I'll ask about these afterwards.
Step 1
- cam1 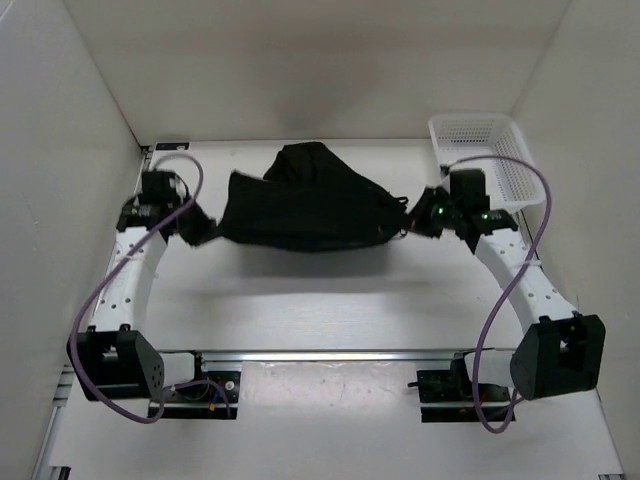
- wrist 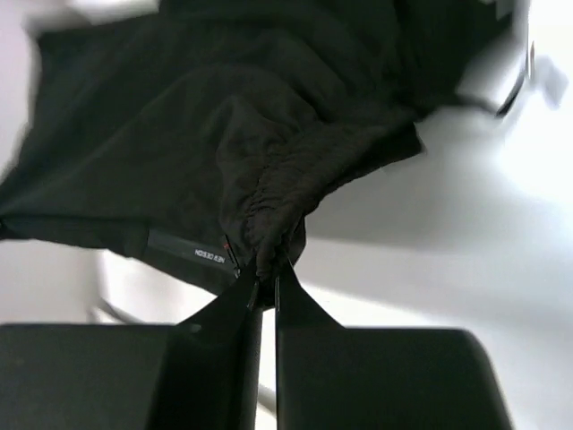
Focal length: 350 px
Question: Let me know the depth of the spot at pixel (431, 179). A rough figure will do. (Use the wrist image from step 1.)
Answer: 272 mm or so.

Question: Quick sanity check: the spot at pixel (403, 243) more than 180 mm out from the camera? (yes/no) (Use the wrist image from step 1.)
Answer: Yes

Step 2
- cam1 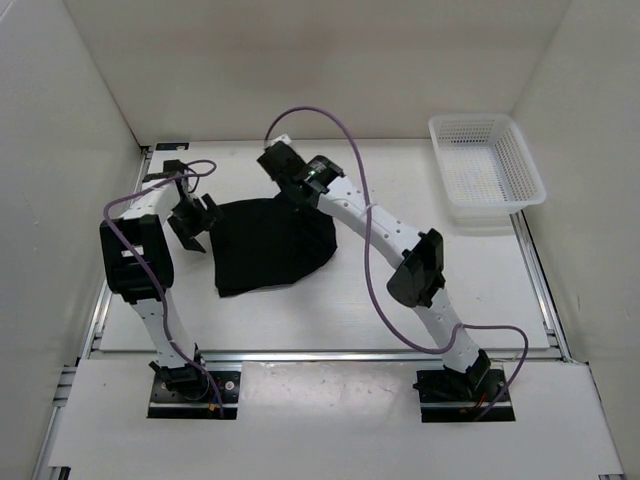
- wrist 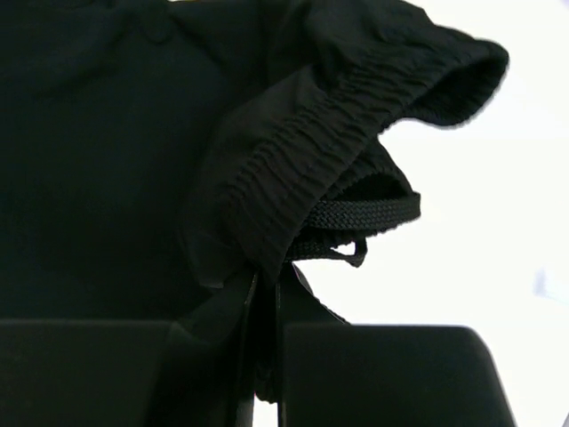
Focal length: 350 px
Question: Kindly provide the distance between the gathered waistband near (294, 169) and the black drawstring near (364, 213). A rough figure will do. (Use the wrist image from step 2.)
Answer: Roughly 33 mm in a straight line.

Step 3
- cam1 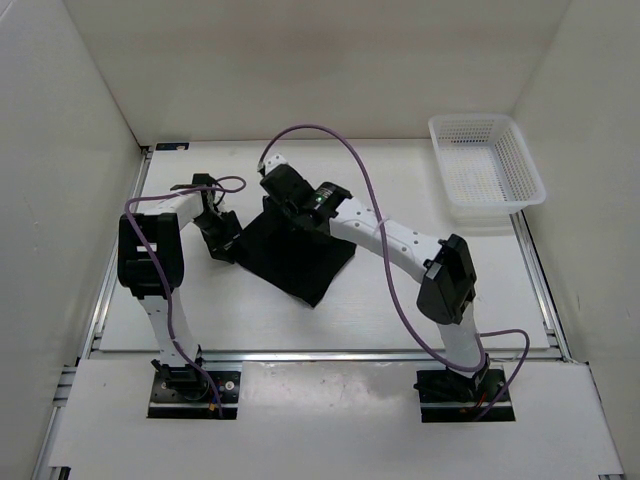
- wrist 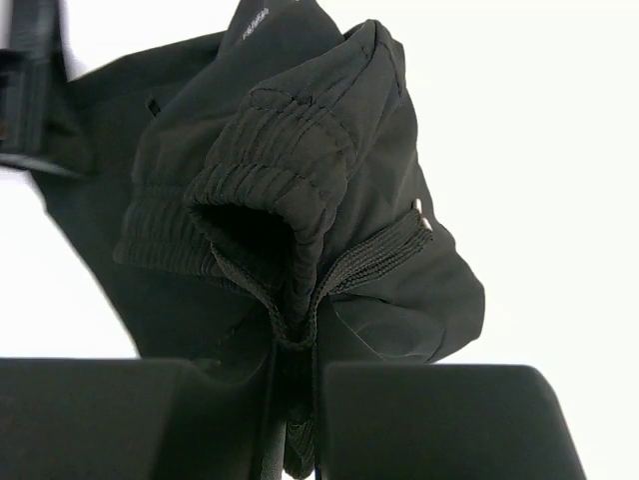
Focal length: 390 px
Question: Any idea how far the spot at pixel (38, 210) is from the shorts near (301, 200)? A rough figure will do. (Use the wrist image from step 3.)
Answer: roughly 263 mm

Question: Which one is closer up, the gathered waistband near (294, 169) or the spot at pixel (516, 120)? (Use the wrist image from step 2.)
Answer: That's the gathered waistband near (294, 169).

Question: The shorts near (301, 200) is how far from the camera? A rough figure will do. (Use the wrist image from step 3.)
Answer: About 103 mm from the camera.

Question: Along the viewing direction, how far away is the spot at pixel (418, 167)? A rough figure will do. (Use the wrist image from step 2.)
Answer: Depth: 362 mm.

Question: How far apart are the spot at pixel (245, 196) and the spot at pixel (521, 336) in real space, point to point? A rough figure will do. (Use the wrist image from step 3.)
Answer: 352 mm or so.

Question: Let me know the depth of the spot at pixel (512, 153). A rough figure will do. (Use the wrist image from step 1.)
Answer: Roughly 235 mm.

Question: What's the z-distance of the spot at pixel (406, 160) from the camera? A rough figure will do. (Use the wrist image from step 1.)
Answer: 281 mm or so.

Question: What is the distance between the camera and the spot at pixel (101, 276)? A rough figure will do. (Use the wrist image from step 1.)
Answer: Somewhere near 726 mm.

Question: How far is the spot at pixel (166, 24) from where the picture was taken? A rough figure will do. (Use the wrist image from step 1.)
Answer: About 351 mm.

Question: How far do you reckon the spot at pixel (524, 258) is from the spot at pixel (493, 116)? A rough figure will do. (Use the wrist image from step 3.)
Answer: About 131 mm, straight-line.

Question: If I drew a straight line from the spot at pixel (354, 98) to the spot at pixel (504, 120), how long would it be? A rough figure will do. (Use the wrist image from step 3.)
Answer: Roughly 274 mm.

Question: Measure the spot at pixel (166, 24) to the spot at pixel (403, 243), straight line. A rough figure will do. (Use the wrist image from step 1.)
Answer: They're about 314 mm apart.

